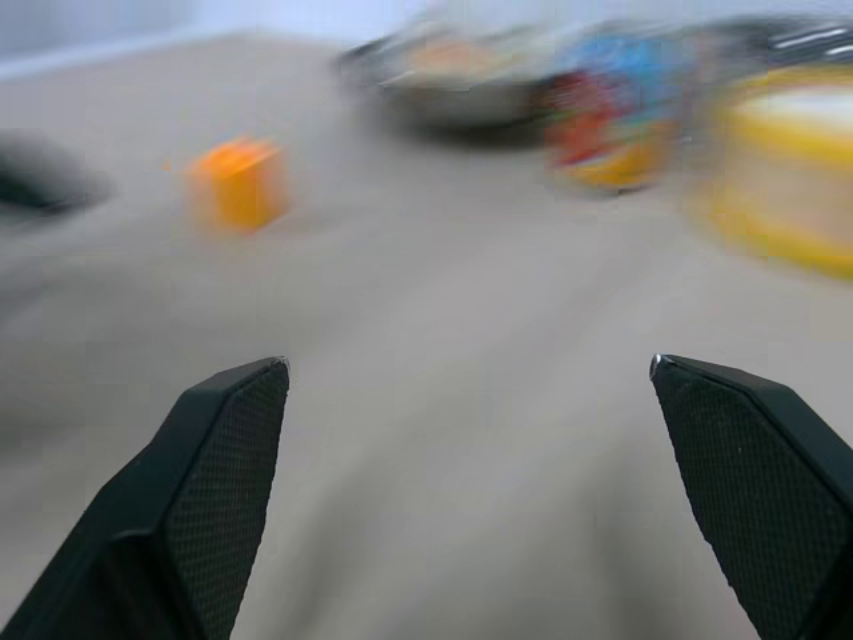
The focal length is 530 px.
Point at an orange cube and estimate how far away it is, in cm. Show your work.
Position in the image: (239, 186)
Edge pixels: (230, 140), (242, 232)
Size in the image = sqrt((242 - 230)^2 + (232 - 140)^2) = 93 px
Physical size: about 5.1 cm
Depth = focal length * physical size / size in the image = 530 * 5.1 / 93 = 29.1 cm
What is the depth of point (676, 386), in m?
0.09
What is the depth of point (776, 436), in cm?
6.7
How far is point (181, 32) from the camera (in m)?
0.84
